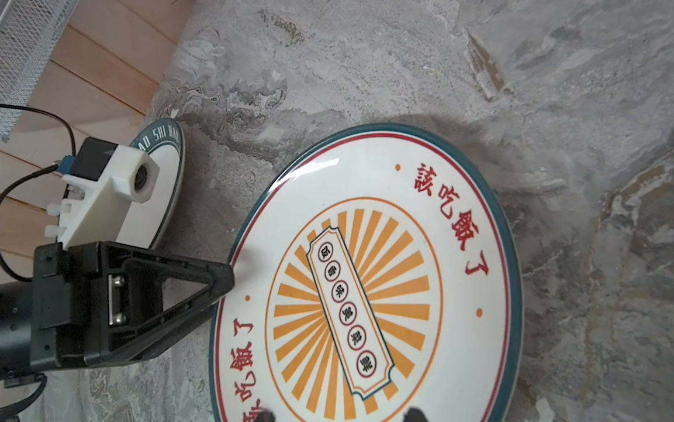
Please determine whether the sunburst plate near column 362, row 312 is closer to the camera than point column 510, row 353.
(1) No
(2) Yes
(1) No
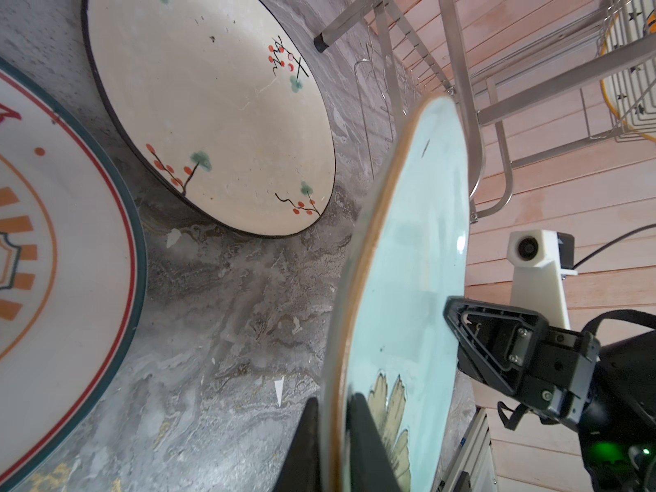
Please determine whether point column 155, row 299 is closer to the camera than point column 456, row 29.
(1) Yes
(2) No
(1) Yes
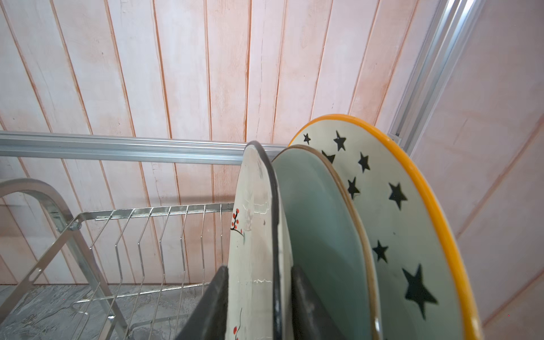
Please determine whether point column 419, row 152 is closer to the camera than the dish rack near column 44, row 194.
(1) No
(2) Yes
(1) No
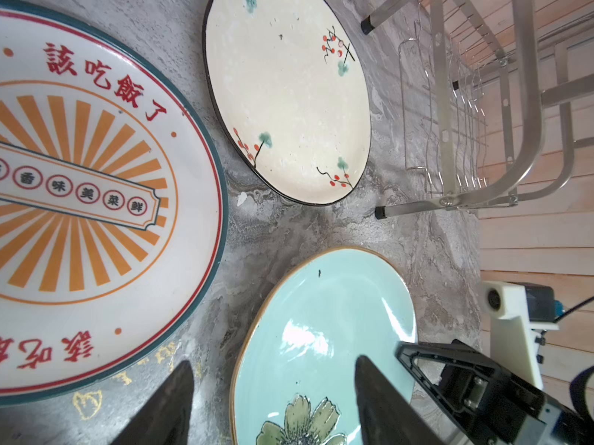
Please determine whether the sunburst plate near column 60, row 193 is closer to the camera than point column 389, row 68.
(1) No
(2) Yes
(2) Yes
